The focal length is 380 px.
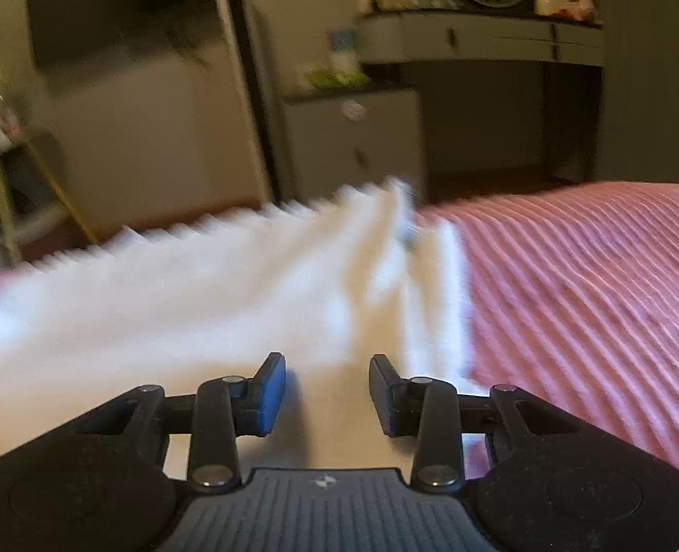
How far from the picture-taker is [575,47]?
3.185 feet

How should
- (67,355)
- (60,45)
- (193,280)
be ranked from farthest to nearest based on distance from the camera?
(60,45), (193,280), (67,355)

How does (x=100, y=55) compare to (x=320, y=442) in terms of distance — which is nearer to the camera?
(x=320, y=442)

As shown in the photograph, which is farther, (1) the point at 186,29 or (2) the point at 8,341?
(1) the point at 186,29

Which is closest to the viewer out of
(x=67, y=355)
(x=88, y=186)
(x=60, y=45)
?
(x=67, y=355)

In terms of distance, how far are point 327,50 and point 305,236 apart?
4.318 ft

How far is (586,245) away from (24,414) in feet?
1.171

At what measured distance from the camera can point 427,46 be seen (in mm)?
981

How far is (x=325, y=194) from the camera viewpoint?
120.9cm

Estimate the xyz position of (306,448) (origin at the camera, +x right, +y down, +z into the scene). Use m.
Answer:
(-0.011, 0.059, 0.121)

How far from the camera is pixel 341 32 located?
1211mm

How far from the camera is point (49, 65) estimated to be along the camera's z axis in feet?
3.666

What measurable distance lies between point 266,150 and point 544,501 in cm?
136.4

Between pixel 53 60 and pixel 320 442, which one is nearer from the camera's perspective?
pixel 320 442

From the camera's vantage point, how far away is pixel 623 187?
0.946 feet

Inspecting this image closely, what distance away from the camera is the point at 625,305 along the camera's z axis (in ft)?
0.572

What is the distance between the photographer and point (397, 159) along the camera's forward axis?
3.809ft

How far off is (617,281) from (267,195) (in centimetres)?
129.9

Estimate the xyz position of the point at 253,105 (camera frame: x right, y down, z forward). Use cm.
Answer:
(-29.0, -58.4, 120.1)

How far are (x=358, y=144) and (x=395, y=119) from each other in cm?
13.8

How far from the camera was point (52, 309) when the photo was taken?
8.45 inches

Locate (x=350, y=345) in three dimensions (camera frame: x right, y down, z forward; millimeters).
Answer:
(5, 29, 157)

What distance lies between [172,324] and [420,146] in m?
1.102
